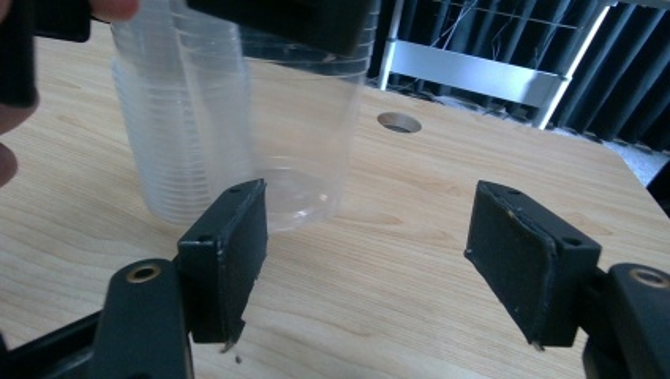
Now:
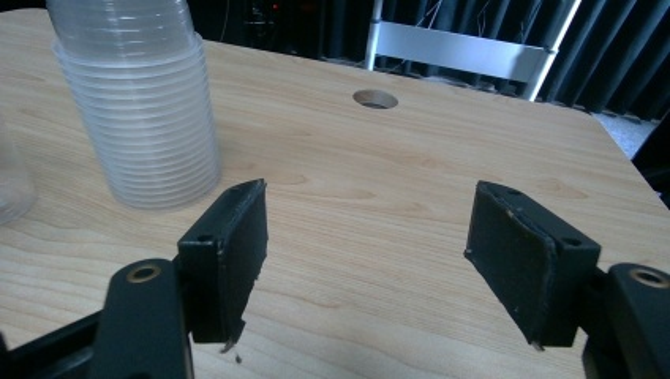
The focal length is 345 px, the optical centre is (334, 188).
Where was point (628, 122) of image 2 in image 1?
[639, 152]
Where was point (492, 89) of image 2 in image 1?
[503, 111]
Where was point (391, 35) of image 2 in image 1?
[405, 54]
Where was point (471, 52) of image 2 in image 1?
[484, 75]
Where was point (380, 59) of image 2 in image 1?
[393, 76]
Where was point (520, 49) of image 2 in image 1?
[534, 75]
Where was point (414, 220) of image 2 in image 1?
[442, 249]
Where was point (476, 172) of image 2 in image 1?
hidden
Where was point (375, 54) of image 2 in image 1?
[389, 71]
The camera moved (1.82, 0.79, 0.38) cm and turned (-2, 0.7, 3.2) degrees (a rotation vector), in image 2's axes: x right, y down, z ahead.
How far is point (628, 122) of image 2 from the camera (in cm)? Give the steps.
In image 1: (639, 152)
Lens distortion: small
Corrected for the turn = (639, 152) rotated by (2, -0.7, -3.2) degrees = (630, 123)
Disparity in x = 630 - 628 = 2 px, too small to triangulate
Estimated depth ≈ 185.5 cm
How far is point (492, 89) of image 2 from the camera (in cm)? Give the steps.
In image 1: (503, 111)
Lens distortion: small
Corrected for the turn = (503, 111) rotated by (2, -0.7, -3.2) degrees = (494, 89)
Disparity in x = 494 - 492 = 2 px, too small to triangulate
Estimated depth ≈ 196.2 cm
